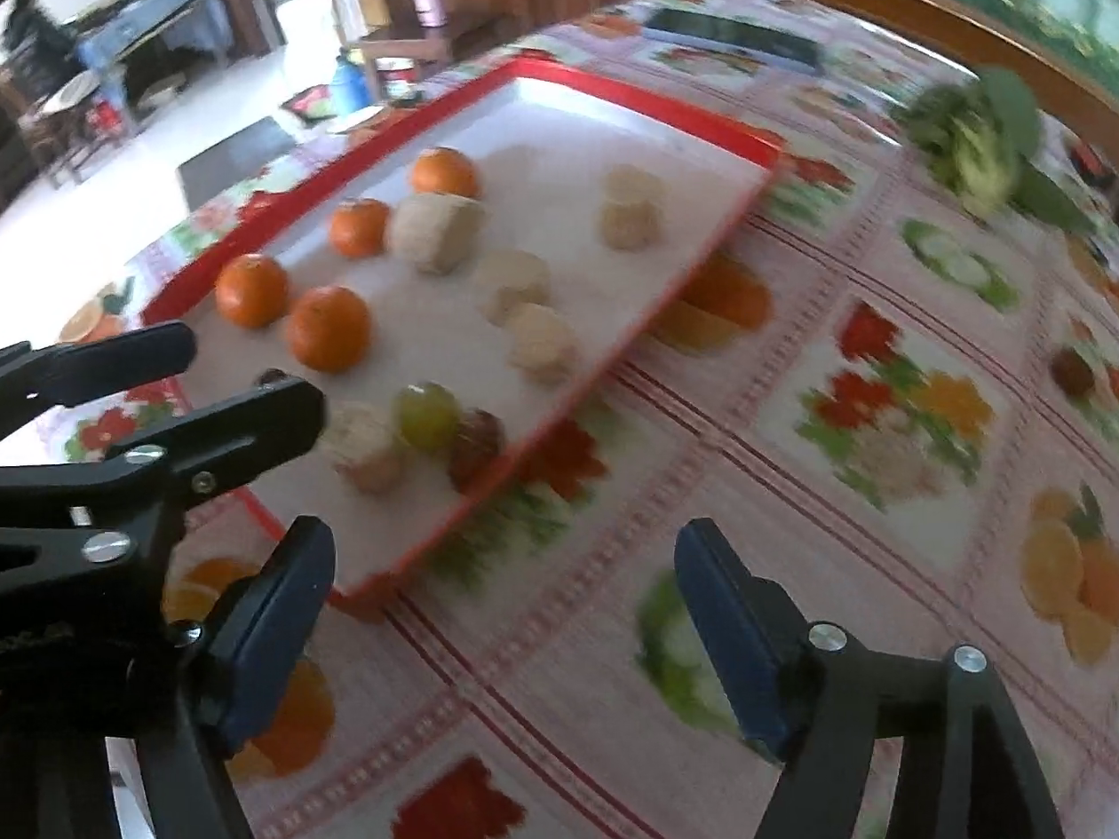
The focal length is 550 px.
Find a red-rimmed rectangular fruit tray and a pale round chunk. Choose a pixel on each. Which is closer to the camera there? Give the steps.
Red-rimmed rectangular fruit tray: pixel (544, 130), depth ≈ 31.7 cm
Pale round chunk: pixel (510, 278), depth ≈ 21.5 cm
Compare the depths: 21.5 < 31.7
Answer: pale round chunk
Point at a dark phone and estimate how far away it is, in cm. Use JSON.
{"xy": [682, 26], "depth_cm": 39.3}
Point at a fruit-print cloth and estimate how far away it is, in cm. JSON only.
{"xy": [519, 755], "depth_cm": 13.5}
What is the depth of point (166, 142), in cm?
233.7
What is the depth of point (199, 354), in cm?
24.6
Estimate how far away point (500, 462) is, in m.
0.180
